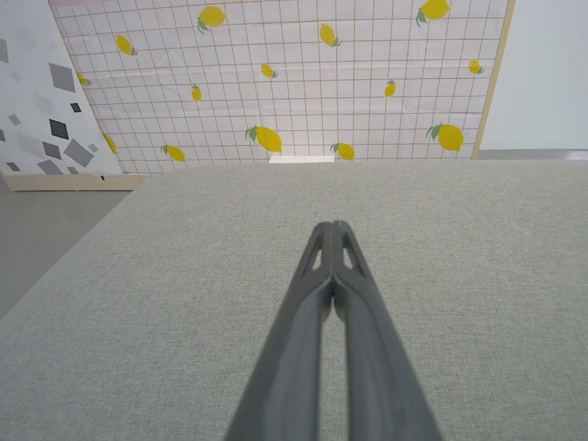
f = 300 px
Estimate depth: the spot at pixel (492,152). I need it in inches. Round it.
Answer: Its depth is about 43 in.
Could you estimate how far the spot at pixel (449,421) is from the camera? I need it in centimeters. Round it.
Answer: I'd estimate 19 cm.
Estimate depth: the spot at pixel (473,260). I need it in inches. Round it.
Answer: About 11 in.
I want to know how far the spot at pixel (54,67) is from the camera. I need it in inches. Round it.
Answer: The spot at pixel (54,67) sits about 37 in away.
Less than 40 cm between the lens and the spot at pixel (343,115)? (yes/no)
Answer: No.
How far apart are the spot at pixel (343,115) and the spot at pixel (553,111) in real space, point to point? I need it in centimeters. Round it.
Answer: 79 cm
